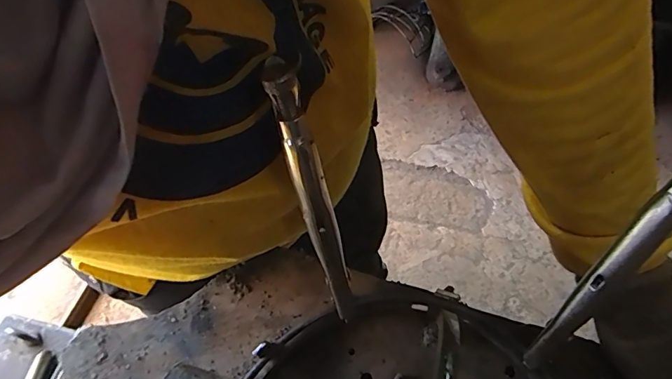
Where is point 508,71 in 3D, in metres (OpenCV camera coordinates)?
(0.093, -0.064, 0.238)

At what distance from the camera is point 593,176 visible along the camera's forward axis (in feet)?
0.824

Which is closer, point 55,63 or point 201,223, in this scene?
point 55,63

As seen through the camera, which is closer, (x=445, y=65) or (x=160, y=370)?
(x=160, y=370)

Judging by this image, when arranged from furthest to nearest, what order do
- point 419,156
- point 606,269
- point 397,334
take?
point 419,156 → point 397,334 → point 606,269

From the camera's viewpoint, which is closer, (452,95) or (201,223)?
(201,223)

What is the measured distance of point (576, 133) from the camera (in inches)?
9.34

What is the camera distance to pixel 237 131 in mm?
243

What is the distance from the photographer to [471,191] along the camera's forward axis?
4.362 feet

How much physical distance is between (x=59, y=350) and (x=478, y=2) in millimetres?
687

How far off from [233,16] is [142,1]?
0.211 ft

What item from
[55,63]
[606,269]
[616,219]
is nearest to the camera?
[55,63]

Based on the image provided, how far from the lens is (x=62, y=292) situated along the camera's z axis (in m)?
1.251

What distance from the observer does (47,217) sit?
170 mm

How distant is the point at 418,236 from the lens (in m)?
1.276

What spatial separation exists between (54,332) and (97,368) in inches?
16.49

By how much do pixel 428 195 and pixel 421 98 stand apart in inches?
15.05

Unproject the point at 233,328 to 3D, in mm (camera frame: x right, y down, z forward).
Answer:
(-72, 98, 323)

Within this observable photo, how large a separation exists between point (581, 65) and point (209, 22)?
6.81 inches

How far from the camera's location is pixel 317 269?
0.337 m

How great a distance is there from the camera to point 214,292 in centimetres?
33.5

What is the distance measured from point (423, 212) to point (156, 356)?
3.480 ft

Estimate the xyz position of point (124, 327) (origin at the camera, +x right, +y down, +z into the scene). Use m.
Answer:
(-0.147, 0.097, 0.329)
